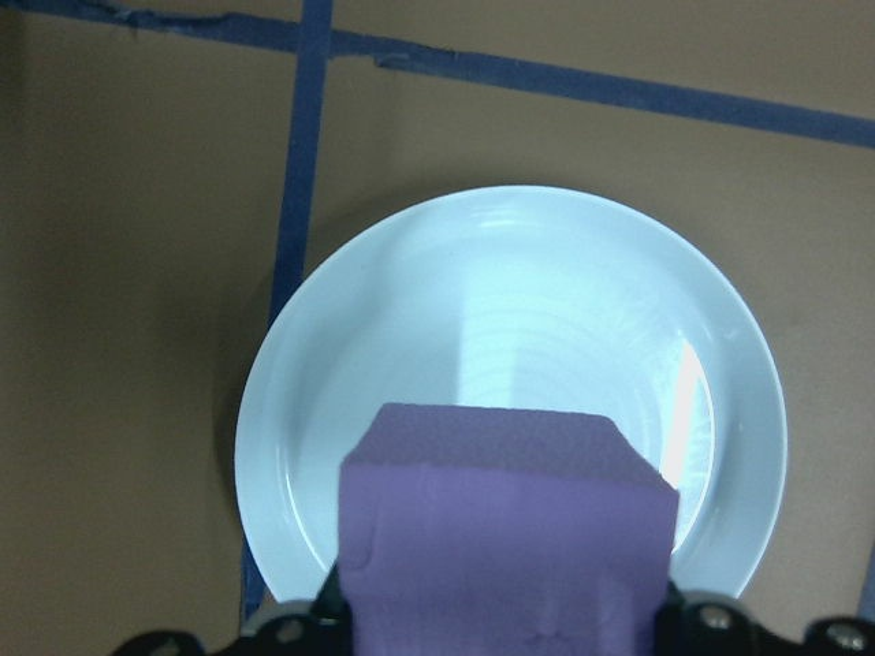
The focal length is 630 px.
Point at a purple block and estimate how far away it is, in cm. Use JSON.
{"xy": [506, 540], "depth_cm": 11.7}
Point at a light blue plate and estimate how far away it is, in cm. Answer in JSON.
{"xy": [520, 302], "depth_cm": 22.6}
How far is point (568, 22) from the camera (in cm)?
21.3
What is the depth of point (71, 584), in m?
0.232
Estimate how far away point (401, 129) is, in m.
0.217
